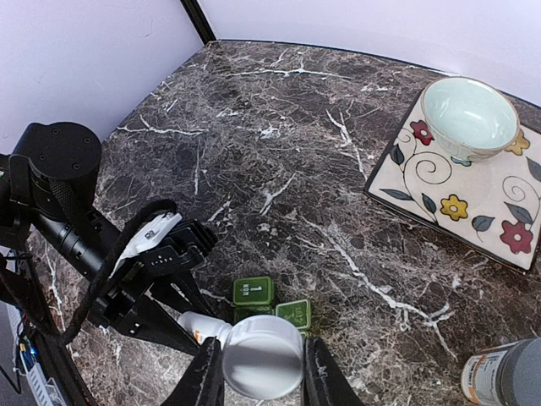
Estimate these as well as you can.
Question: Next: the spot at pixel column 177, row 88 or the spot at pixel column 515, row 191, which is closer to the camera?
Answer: the spot at pixel column 515, row 191

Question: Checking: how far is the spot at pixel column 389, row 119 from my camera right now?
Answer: 36.7 centimeters

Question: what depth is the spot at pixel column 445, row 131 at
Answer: 28.3 centimeters

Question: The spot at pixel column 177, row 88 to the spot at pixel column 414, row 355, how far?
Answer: 65.4 centimeters

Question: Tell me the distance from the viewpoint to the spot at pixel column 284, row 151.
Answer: 39.6 centimeters

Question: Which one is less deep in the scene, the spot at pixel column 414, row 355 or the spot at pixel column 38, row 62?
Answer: the spot at pixel column 414, row 355

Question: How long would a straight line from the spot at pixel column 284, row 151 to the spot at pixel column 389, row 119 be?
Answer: 15.6 centimeters

